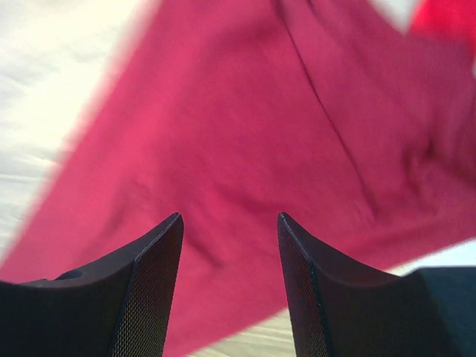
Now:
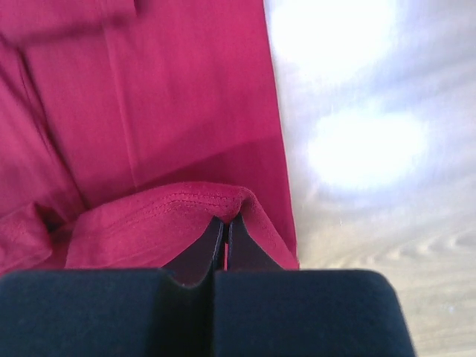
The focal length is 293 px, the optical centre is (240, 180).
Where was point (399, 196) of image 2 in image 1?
out of view
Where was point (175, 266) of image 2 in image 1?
on the gripper
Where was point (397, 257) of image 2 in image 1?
out of view
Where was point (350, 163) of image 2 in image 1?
out of view
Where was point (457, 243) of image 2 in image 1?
out of view
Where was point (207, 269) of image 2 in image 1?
on the gripper
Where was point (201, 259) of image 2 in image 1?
on the gripper
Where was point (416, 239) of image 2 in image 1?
out of view
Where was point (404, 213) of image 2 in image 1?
out of view
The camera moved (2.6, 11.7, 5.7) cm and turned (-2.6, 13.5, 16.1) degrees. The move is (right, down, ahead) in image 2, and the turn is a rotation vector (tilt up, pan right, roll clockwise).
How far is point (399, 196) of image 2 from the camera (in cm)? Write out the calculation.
In image 1: out of view, so can't triangulate
Depth: about 21.8 cm
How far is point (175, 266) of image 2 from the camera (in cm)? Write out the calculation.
In image 1: it moves with the camera, so can't triangulate
Depth: about 8.1 cm
